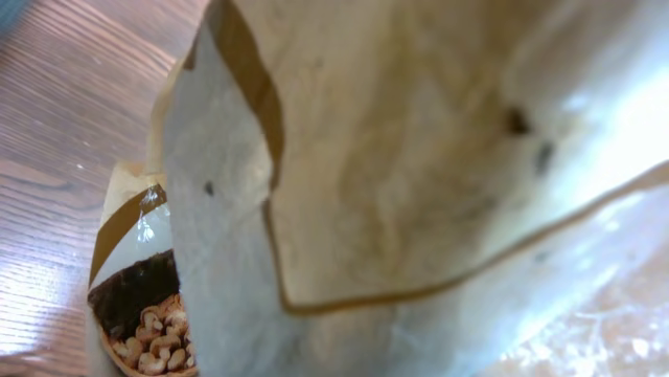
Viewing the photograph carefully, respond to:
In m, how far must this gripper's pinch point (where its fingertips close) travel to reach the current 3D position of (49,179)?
0.362

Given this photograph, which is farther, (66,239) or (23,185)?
(66,239)

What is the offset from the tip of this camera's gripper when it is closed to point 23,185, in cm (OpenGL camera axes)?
(-29.3, 3.7, -22.2)

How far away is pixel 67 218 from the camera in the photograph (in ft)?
1.109

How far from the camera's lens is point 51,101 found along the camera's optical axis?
31.6 centimetres

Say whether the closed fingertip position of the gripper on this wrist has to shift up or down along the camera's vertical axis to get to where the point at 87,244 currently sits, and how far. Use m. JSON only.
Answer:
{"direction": "down", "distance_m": 0.024}

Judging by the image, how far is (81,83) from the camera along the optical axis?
0.323 m

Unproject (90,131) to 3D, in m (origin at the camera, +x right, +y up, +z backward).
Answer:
(-0.243, 0.057, -0.334)

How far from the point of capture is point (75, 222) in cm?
34.2

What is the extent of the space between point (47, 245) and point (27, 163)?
8.2cm

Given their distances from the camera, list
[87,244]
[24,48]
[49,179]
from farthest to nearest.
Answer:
[87,244]
[49,179]
[24,48]

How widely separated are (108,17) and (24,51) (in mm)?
76

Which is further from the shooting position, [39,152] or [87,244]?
[87,244]

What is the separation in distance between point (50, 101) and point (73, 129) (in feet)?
0.098

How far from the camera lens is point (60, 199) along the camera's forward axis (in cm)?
33.2

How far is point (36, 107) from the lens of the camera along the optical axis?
1.021 feet

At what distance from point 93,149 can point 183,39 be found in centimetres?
14.5

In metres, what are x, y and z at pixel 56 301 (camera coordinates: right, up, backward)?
(-0.287, -0.115, -0.347)

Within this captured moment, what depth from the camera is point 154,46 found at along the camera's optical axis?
34.6cm

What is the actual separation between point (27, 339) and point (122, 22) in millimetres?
332

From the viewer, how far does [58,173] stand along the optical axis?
1.075ft

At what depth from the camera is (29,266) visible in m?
0.331

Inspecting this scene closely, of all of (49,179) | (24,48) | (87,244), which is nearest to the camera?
(24,48)

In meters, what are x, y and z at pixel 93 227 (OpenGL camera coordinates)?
(-0.252, -0.040, -0.350)
